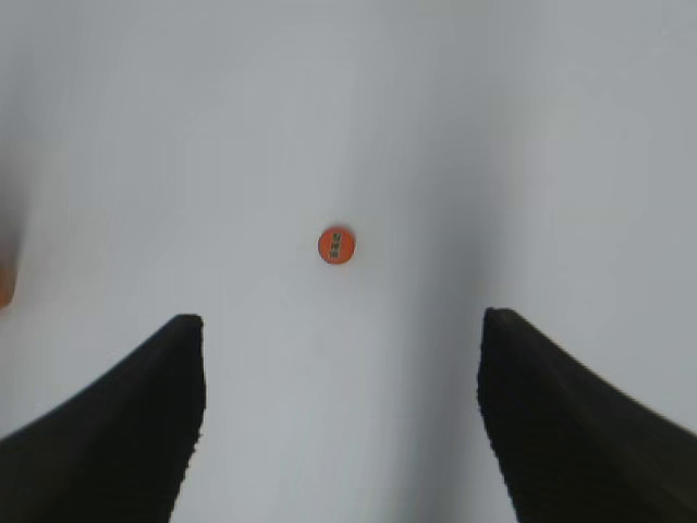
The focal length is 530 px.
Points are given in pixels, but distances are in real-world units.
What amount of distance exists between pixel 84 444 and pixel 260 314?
0.358m

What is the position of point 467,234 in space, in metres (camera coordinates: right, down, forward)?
(0.094, -0.005, 0.430)

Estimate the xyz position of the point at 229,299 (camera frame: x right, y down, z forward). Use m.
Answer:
(-0.098, 0.046, 0.428)

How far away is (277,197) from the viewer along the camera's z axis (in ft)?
1.426

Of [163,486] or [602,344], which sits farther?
[602,344]

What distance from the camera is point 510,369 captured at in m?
0.103

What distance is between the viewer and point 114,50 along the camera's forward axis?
446mm

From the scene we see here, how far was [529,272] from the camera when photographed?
426 millimetres

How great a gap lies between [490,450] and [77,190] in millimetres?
388

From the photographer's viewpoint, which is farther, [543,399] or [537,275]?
[537,275]

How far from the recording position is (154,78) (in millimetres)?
444

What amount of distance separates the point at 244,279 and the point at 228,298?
20 millimetres

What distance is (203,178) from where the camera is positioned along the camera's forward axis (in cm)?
43.7

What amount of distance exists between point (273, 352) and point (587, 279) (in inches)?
10.03

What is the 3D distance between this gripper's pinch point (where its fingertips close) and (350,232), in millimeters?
312

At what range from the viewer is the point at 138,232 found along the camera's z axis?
43.4cm

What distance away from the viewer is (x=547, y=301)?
0.424 meters

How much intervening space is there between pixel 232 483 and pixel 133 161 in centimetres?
26.7

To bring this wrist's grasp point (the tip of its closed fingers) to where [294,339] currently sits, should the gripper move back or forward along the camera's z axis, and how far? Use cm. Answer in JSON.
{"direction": "forward", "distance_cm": 30.4}

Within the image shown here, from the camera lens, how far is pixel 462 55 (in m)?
0.442

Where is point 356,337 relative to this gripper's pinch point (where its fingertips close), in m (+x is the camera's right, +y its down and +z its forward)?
(0.005, 0.051, 0.303)

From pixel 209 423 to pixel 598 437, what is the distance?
394mm

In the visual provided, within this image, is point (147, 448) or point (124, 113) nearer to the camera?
point (147, 448)

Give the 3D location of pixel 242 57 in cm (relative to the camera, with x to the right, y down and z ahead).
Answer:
(-9.0, -15.3, 44.5)

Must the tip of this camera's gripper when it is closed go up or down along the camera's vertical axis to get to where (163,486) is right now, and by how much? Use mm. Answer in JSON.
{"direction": "down", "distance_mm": 18}
